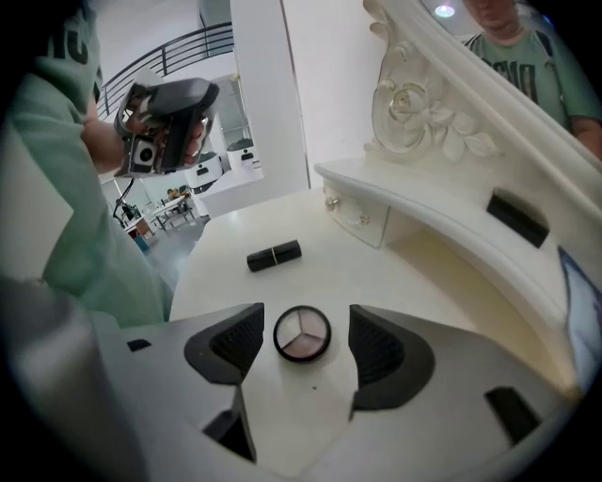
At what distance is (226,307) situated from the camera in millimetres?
153

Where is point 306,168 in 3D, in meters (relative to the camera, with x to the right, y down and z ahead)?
(0.012, -0.373, 0.733)

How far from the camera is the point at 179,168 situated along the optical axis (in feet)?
0.458

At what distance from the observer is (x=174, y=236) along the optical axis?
236.0 cm

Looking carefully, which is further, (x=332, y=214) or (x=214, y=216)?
(x=214, y=216)

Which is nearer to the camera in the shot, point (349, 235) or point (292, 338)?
point (292, 338)

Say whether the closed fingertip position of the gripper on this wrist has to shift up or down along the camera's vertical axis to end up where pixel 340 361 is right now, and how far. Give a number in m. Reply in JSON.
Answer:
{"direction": "down", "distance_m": 0.054}

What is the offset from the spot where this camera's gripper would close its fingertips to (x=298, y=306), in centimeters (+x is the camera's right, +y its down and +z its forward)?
(0.2, 1.2, 1.9)

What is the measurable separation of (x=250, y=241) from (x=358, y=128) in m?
0.376

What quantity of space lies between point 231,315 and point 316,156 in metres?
0.696

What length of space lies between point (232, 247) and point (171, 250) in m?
2.804

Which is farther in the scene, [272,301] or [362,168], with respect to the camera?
[362,168]

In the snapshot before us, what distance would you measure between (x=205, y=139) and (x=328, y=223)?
0.230 m

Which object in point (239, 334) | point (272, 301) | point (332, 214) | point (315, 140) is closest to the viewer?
point (239, 334)

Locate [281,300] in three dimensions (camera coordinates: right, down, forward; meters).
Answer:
(-0.025, 0.073, 0.153)

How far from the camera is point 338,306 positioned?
5.43 inches

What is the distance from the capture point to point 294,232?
25.2 cm

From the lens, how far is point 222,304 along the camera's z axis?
0.156 m

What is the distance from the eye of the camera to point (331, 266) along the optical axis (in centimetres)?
18.1

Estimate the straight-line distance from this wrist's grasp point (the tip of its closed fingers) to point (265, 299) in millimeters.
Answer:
66

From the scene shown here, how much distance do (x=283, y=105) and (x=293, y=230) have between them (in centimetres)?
66.4

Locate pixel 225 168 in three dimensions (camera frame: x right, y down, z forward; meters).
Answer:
(-1.349, -1.168, 2.115)

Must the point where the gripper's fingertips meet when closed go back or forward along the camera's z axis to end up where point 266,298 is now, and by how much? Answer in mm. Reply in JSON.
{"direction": "forward", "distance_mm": 50}

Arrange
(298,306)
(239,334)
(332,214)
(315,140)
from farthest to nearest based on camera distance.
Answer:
1. (315,140)
2. (332,214)
3. (298,306)
4. (239,334)

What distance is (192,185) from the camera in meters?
1.611

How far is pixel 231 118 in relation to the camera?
97.61 inches

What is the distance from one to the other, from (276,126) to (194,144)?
0.605 m
